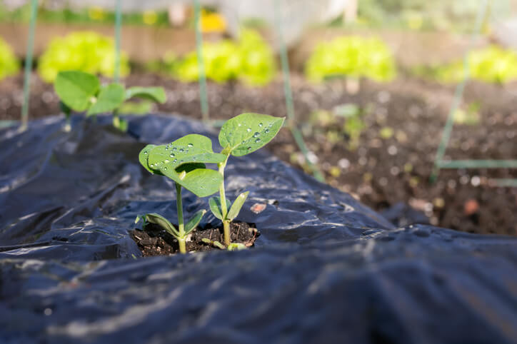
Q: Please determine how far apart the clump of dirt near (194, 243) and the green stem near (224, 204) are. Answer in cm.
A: 4.5 cm
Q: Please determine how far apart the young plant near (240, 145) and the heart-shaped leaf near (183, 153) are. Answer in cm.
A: 4.1 cm
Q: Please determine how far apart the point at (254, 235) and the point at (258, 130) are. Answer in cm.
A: 8.6 cm
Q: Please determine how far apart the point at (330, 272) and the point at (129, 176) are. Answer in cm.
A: 32.2 cm
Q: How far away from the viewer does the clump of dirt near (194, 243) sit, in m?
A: 0.478 m
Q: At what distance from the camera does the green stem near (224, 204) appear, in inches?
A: 17.9 in
